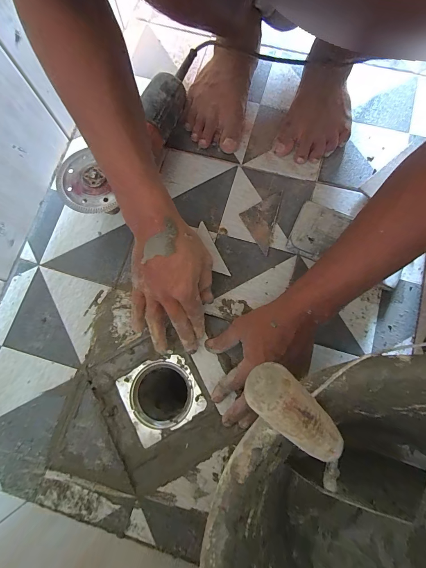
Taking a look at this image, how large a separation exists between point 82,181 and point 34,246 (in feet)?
0.485

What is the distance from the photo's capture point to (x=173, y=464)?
0.368 metres

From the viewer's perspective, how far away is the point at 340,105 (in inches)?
17.19

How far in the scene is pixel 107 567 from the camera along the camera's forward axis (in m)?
0.293

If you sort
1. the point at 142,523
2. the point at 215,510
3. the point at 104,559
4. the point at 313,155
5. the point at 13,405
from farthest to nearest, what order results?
the point at 313,155 → the point at 13,405 → the point at 142,523 → the point at 104,559 → the point at 215,510

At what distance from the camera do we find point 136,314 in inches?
13.91

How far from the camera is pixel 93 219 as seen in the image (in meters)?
0.437

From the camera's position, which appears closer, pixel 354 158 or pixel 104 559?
pixel 104 559

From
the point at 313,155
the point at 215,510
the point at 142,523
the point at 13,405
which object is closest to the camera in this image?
the point at 215,510

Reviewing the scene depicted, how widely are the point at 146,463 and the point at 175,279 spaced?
254 mm

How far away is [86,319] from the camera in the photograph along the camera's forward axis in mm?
409

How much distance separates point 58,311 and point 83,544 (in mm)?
280

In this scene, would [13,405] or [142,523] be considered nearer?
[142,523]

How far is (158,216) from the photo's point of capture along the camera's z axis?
298mm

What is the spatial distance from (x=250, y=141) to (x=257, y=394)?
433mm

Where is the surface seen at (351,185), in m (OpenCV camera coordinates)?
(0.217, -0.154, 0.438)

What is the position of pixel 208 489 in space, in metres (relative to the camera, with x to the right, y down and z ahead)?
(-0.005, 0.260, 0.355)

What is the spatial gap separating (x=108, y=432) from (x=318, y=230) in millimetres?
397

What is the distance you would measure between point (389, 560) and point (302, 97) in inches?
23.69

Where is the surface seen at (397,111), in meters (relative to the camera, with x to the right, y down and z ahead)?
(0.307, -0.288, 0.465)

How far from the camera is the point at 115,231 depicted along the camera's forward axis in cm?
43.4

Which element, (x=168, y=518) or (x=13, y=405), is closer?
(x=168, y=518)

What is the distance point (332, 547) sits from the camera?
12.29 inches
